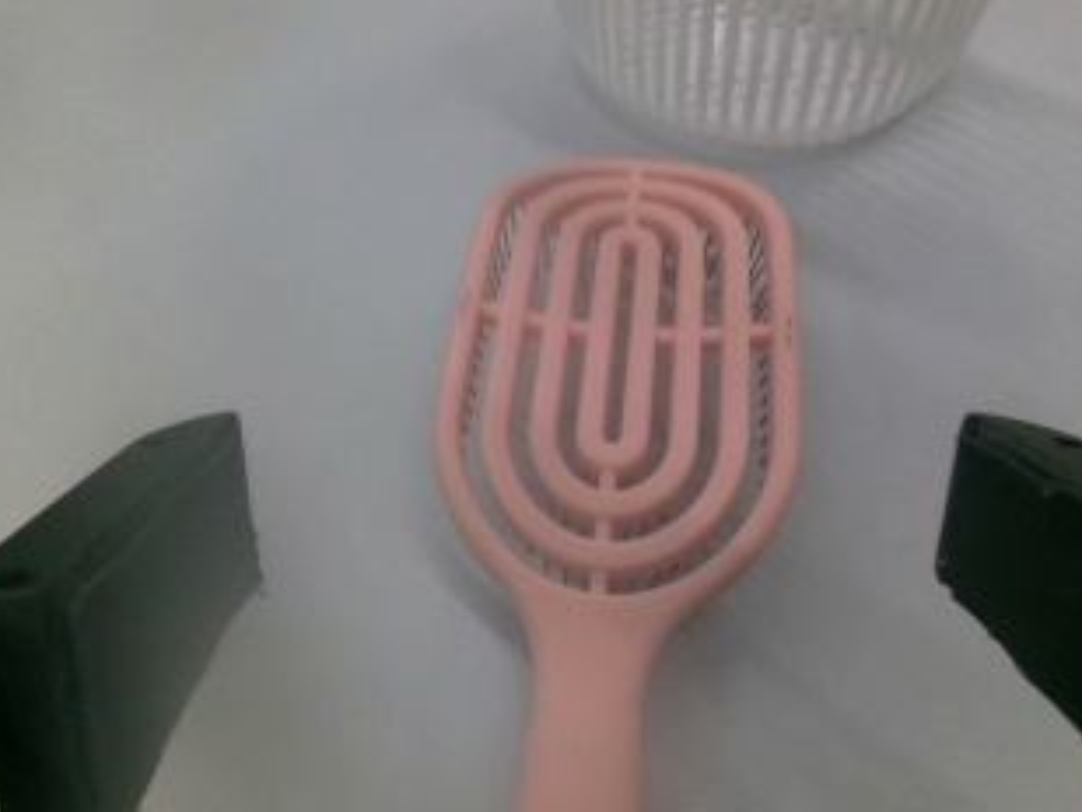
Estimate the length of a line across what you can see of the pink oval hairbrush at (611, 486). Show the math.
True span ≈ 6.5 cm
Endpoints: (442, 486), (789, 486)
Span in the image = 789 − 442 = 347 px
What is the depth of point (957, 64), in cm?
22.8
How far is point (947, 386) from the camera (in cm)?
17.8
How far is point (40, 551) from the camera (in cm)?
6.3
